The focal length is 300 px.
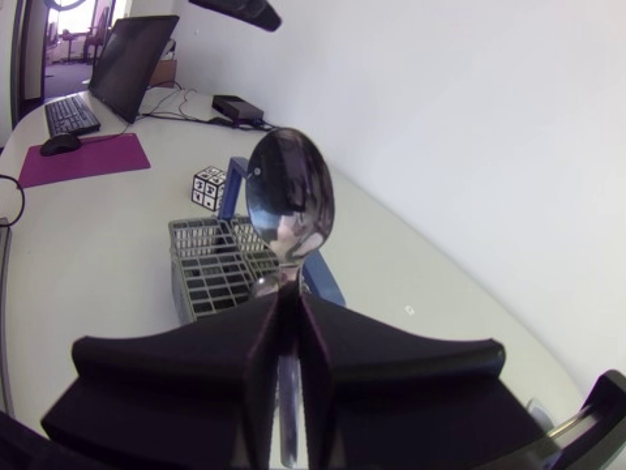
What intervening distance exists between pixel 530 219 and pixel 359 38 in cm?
69.0

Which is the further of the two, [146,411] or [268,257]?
[268,257]

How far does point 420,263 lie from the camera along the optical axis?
64.7 centimetres

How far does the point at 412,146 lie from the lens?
73.1cm

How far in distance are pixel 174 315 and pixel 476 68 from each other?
2.578 ft

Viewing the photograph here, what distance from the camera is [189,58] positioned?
5.272 feet

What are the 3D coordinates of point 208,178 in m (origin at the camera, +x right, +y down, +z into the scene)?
(-0.204, -0.110, 0.546)

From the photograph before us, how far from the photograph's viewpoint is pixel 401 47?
0.67 metres

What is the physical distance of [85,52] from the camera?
2.95 metres

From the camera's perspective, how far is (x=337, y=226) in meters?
0.66

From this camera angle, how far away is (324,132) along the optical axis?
3.091 feet

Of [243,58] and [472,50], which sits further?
[243,58]

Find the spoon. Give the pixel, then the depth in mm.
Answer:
[291, 196], 91 mm

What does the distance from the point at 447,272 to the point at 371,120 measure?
1.542 ft

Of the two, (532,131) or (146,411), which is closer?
(146,411)

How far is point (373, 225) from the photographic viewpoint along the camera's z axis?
28.21 inches

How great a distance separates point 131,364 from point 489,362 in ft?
0.21

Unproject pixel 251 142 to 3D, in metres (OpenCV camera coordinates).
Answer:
(-0.199, -0.298, 0.915)
